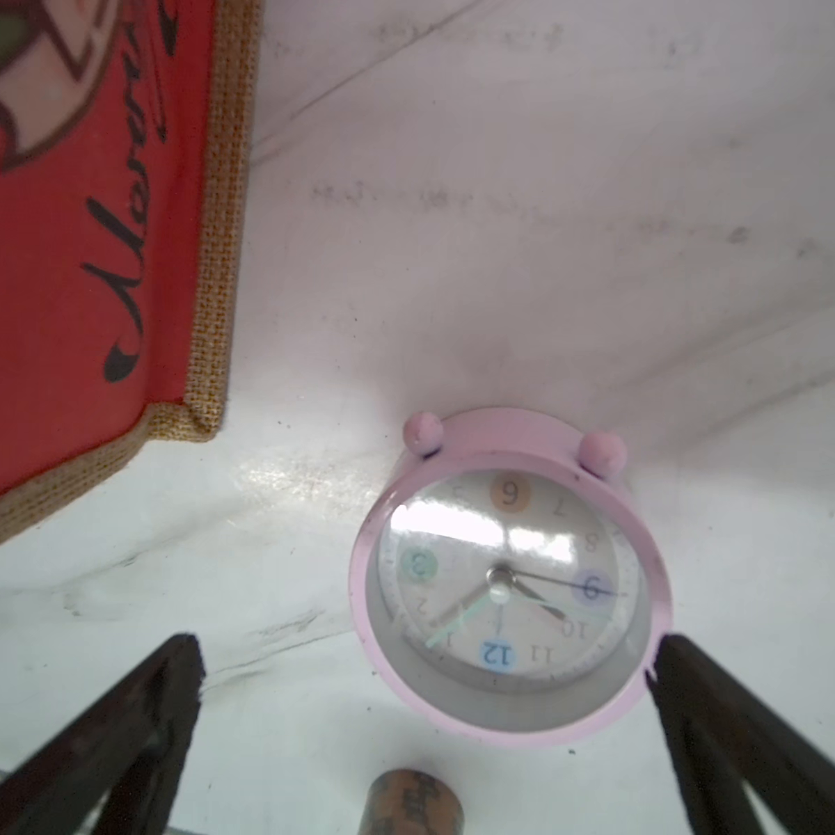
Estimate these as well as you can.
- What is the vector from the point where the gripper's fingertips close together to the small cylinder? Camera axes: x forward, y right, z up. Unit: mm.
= [79, -4, -90]
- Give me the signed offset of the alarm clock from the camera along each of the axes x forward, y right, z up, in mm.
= [135, 24, -48]
